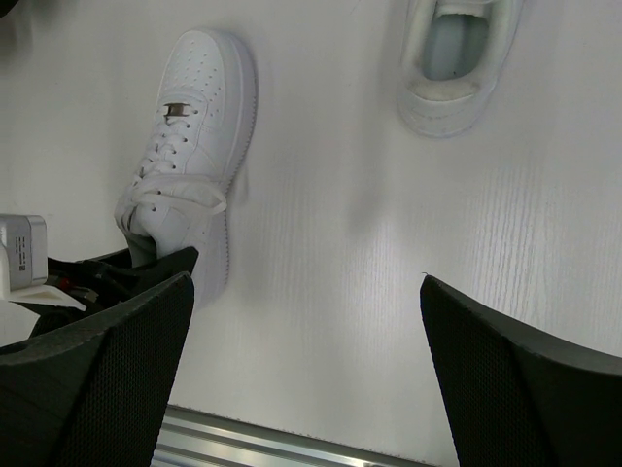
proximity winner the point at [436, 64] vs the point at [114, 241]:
the point at [436, 64]
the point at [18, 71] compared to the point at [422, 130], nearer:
the point at [422, 130]
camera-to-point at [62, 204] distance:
46.4 centimeters
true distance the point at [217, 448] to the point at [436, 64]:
46.6 centimeters
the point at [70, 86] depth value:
44.0 centimeters
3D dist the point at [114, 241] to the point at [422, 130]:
36.6 centimeters
